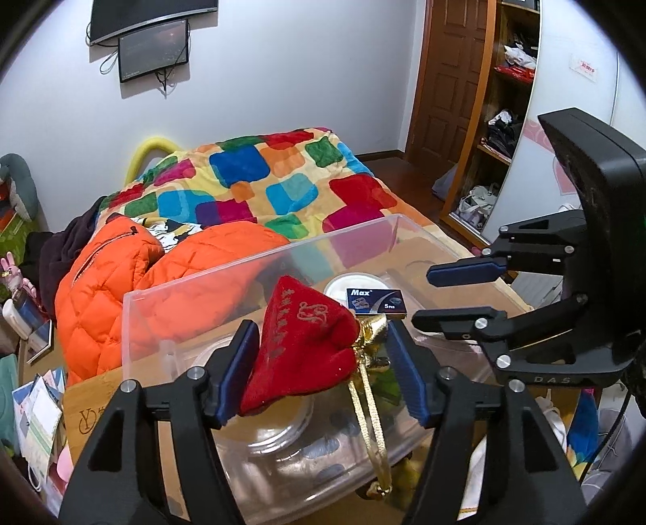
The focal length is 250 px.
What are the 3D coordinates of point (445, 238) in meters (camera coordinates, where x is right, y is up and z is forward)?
(0.294, 0.054, 0.545)

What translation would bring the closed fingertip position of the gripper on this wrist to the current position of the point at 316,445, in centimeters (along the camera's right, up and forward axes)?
(-0.5, -9.6, 1.0)

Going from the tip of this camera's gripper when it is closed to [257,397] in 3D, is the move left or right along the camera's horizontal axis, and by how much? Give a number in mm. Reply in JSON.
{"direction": "left", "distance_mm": 25}

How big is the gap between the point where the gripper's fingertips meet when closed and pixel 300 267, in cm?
8.2

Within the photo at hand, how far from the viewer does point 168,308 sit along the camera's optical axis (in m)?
0.15

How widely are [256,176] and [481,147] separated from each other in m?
1.26

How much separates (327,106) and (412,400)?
6.427 feet

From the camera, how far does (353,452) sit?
0.14 metres

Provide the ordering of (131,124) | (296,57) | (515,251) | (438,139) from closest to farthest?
(515,251) → (131,124) → (296,57) → (438,139)

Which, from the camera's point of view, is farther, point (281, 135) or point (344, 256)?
point (281, 135)

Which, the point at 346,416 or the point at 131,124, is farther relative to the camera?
the point at 131,124

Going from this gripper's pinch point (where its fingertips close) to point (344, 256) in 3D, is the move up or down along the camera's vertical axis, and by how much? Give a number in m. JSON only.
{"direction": "up", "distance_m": 0.039}

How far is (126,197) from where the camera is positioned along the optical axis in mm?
569

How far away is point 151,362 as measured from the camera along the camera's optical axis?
0.13 metres

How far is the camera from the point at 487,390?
6.4 cm

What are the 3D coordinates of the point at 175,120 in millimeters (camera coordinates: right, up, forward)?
(-871, 825, 1094)

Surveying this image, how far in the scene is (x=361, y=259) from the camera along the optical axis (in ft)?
0.79

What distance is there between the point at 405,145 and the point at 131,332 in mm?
2604

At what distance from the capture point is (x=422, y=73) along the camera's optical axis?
161.3 cm

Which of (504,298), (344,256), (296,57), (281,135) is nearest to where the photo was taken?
(504,298)

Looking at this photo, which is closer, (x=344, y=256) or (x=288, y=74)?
(x=344, y=256)

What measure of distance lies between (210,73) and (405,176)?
1.74m

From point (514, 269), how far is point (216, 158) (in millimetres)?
760

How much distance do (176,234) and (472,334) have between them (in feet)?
1.48

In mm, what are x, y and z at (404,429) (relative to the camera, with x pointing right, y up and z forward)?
(60, -126, 146)

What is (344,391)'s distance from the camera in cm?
17.3

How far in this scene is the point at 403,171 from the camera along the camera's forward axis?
2102mm
